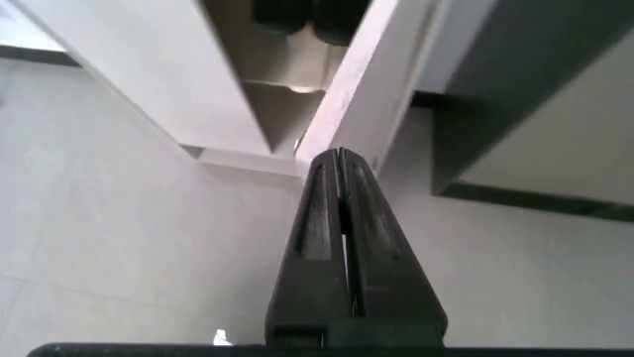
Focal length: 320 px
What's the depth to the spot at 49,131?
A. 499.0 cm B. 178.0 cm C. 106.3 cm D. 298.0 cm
C
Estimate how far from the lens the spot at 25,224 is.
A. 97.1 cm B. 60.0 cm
A
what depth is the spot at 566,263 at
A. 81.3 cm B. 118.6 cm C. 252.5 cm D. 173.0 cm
A
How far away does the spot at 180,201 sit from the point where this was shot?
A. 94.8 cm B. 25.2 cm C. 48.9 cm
A
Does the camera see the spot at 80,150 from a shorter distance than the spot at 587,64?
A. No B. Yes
A
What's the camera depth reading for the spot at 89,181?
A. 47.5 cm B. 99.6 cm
B
